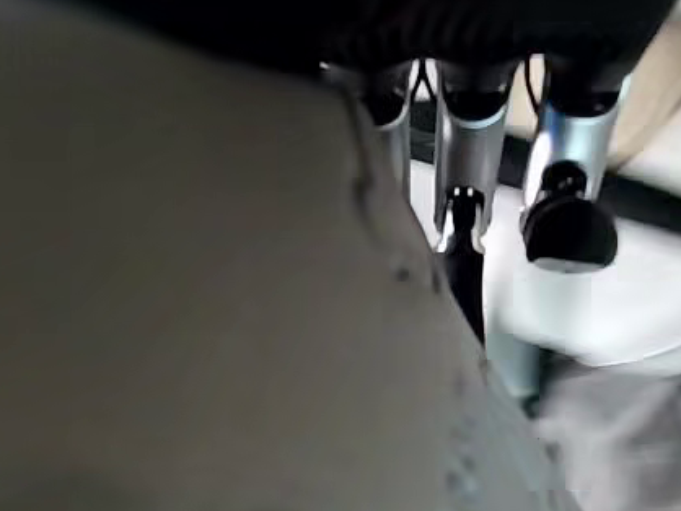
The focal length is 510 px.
From where the picture was taken, point (582, 192) is about 5.0 inches away.
Between point (414, 375) and point (448, 183), the lens is nearest to point (414, 375).
From point (224, 332) to point (414, 375) it is 1.0 inches.
Looking through the camera, point (439, 466) is about 2.3 inches away.
